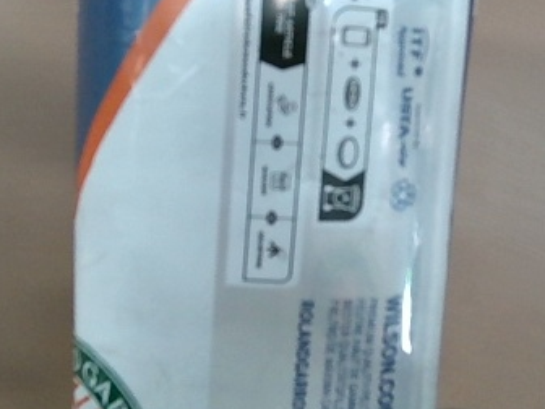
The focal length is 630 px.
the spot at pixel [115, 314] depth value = 8 cm
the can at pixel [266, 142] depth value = 8 cm
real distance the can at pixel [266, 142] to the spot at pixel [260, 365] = 3 cm
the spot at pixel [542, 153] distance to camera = 23 cm
